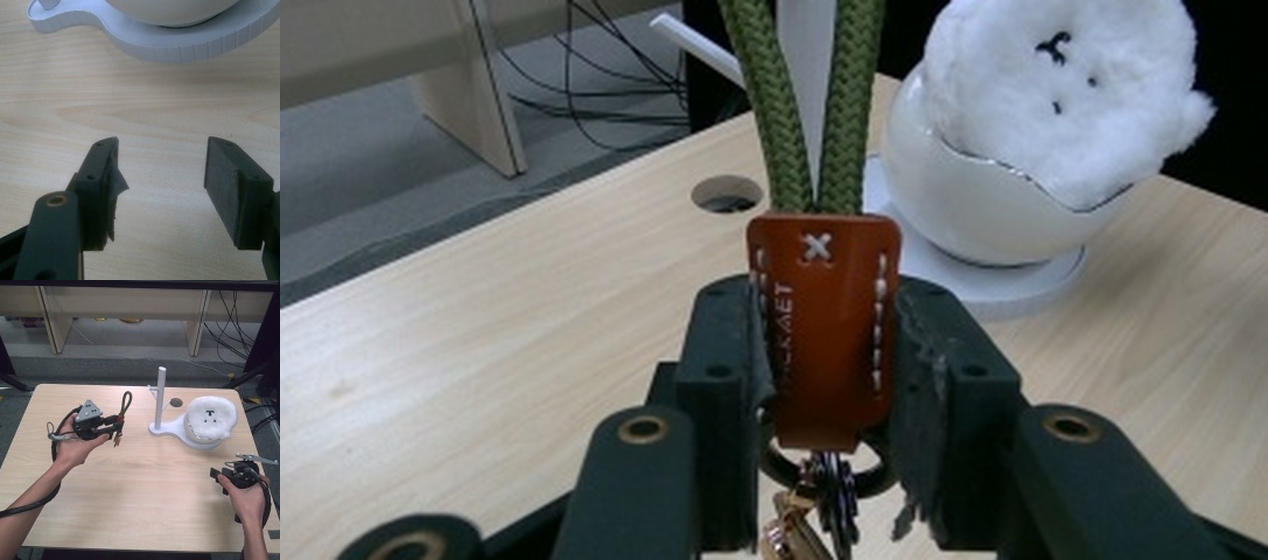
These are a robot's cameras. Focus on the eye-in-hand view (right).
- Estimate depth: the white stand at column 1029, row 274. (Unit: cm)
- 35.5 cm
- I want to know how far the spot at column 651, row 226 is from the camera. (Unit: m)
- 0.409 m
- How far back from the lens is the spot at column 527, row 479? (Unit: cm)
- 26.6 cm
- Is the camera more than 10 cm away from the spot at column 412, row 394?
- Yes
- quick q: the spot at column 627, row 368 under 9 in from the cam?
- No
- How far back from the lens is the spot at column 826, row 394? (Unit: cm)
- 9.4 cm
